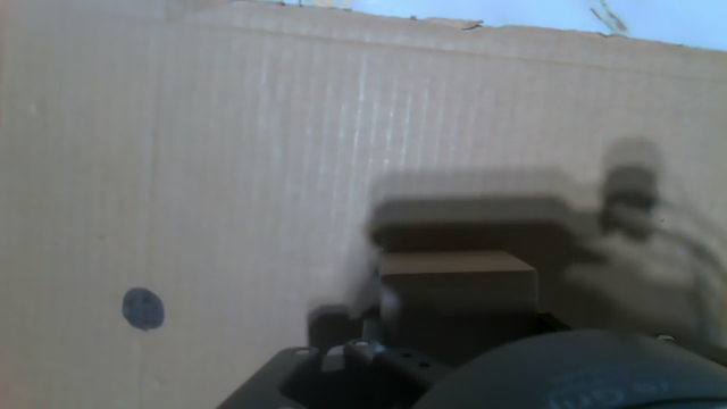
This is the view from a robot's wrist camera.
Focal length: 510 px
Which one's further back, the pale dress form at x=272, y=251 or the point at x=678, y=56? no pale dress form visible
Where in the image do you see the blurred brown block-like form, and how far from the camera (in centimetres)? x=460, y=289, 18 centimeters
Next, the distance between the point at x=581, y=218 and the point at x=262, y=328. 17 centimeters
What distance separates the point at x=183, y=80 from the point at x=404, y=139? 11 centimeters
